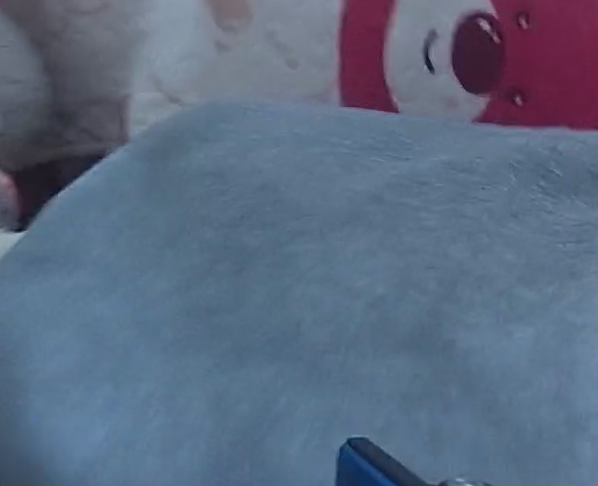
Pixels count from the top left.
Operator: Tell me if the spot at (54, 105) is beyond 49 inches from the camera.
(A) No (B) Yes
Robot: (A) No
Operator: Which is the more distant of the spot at (269, 20) and the spot at (596, 28)?
(A) the spot at (269, 20) (B) the spot at (596, 28)
Robot: (A) the spot at (269, 20)
Operator: I want to know how far the spot at (11, 175) is from the camera.
(A) 18.9 inches (B) 31.7 inches (C) 11.2 inches
Robot: (A) 18.9 inches
Operator: Tell me the distance from the viewpoint to the spot at (152, 89).
(A) 18.8 inches (B) 13.0 inches
Robot: (A) 18.8 inches
